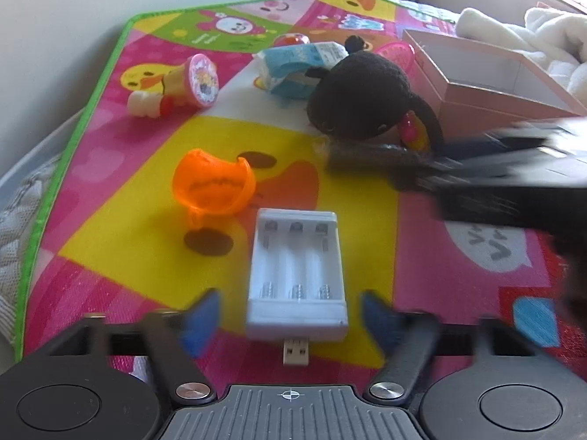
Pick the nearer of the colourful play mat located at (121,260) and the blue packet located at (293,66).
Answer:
The colourful play mat, I think.
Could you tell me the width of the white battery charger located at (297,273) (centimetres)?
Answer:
Maybe 4.2 centimetres.
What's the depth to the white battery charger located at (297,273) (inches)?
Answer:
It's 5.8 inches away.
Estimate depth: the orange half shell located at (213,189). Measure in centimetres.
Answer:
Around 19.3 centimetres.
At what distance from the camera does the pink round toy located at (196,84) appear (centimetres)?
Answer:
Depth: 28.3 centimetres.
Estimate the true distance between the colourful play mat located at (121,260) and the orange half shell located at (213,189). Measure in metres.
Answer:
It comes to 0.070 metres.
